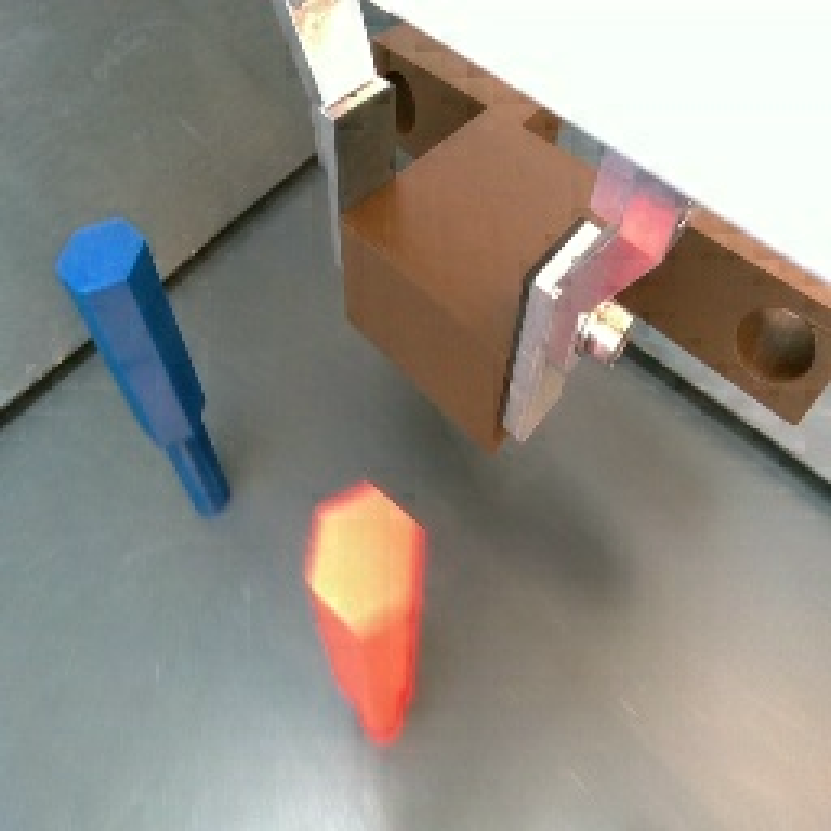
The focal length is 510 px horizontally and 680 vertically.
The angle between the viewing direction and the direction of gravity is 36 degrees.
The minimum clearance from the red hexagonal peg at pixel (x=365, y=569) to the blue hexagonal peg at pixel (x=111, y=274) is 2.9 inches.
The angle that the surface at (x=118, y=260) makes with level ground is 1 degree.
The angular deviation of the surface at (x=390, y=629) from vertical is 0 degrees.
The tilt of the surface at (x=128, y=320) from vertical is 0 degrees.
